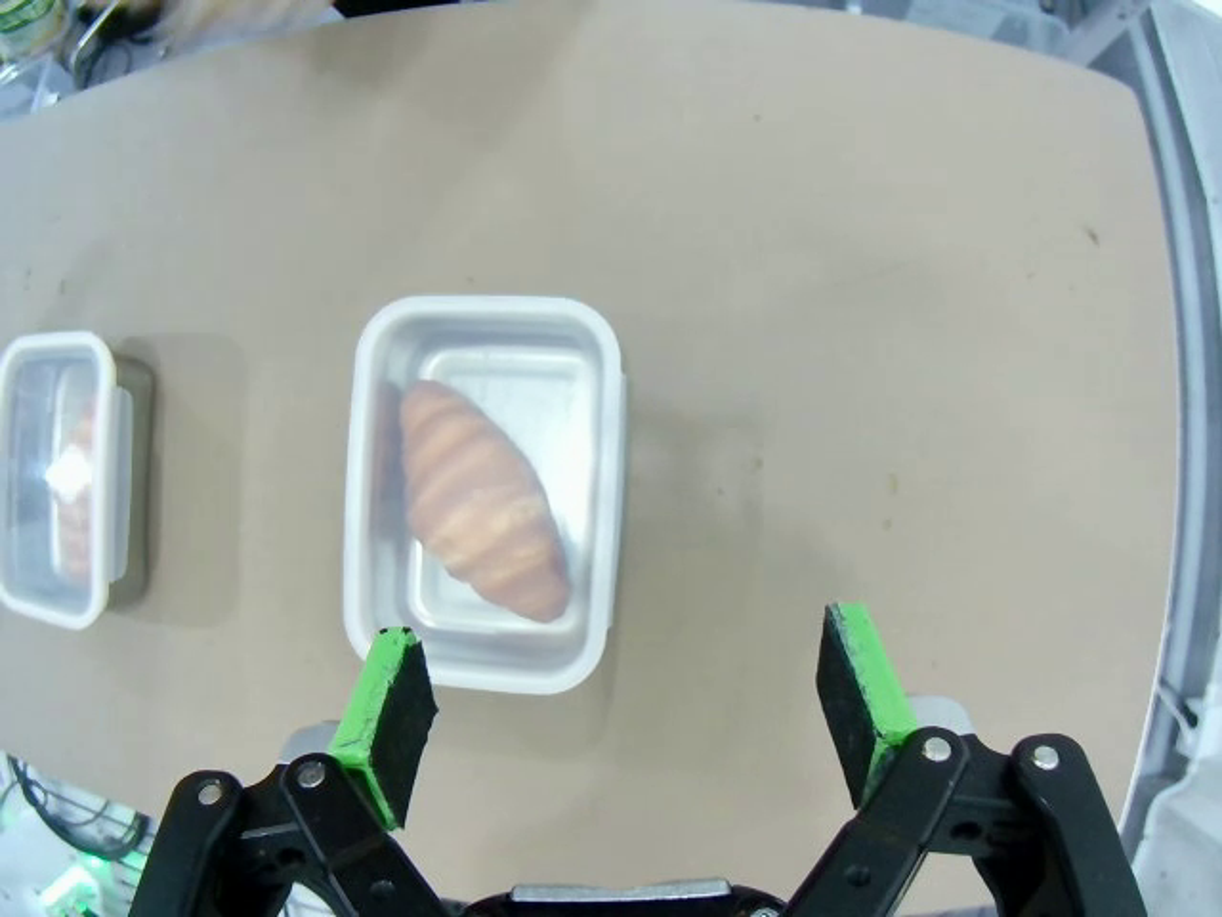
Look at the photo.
Input: Thinking about their actual sizes, which is smaller, the croissant roll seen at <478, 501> or the uncovered container seen at <531, 358>?
Output: the croissant roll
Input: The direction from the croissant roll to the uncovered container seen at <531, 358> in the image: down or up?
Output: up
